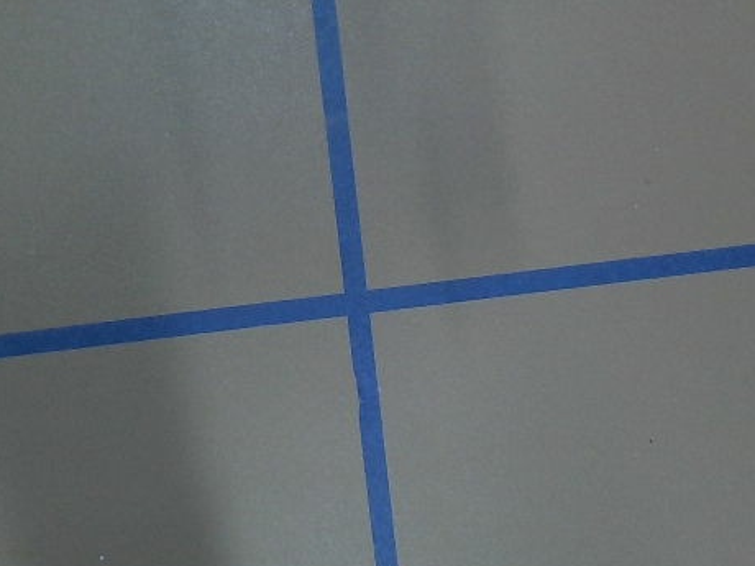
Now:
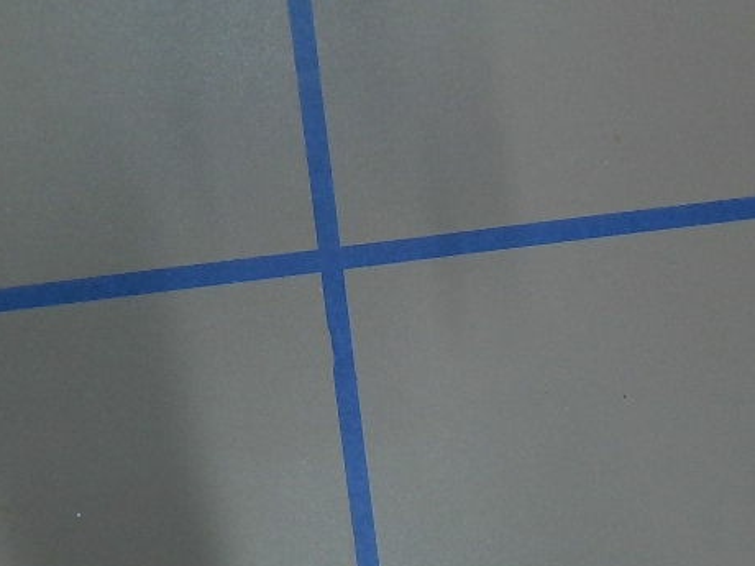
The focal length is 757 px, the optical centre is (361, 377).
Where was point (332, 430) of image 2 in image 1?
[357, 474]
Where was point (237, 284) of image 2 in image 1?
[262, 327]
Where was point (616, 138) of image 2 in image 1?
[645, 181]
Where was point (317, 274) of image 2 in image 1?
[343, 318]
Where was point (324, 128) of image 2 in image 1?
[351, 170]
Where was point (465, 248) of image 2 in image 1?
[492, 291]
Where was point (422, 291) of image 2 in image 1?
[449, 334]
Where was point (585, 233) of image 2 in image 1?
[613, 277]
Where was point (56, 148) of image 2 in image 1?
[80, 189]
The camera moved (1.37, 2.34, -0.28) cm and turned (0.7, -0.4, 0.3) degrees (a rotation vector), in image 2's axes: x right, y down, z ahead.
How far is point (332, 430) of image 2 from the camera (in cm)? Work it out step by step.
Same point in image 1: (357, 474)
Lens distortion: small
With the camera's turn undone = (357, 474) rotated by (-0.7, 0.4, -0.3) degrees = (363, 483)
Shift in y = 483 - 430 = 53 px
Pixels from centre = 483 - 377 = 106 px
Depth = (focal length × move down - pixels from centre × move ahead) / shift = (757 × 2.34 - 106 × (-0.28)) / 53 = (1771.38 - (-29.68)) / 53 = 1801.06 / 53 = 34.0 cm
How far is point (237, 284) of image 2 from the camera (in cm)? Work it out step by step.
Same point in image 1: (262, 327)
Lens distortion: small
With the camera's turn undone = (262, 327) rotated by (-0.7, 0.4, -0.3) degrees = (267, 337)
Shift in y = 337 - 284 = 53 px
Pixels from centre = 337 - 377 = -40 px
Depth = (focal length × move down - pixels from centre × move ahead) / shift = (757 × 2.34 - (-40) × (-0.28)) / 53 = (1771.38 - 11.2) / 53 = 1760.18 / 53 = 33.2 cm
